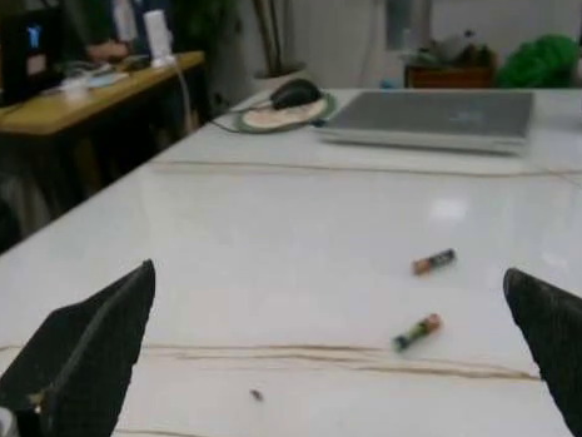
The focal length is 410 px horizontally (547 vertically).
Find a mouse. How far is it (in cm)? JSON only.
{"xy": [298, 92], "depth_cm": 83.9}
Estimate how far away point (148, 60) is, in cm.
178.9
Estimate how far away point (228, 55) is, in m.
3.033
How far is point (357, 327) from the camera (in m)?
0.351
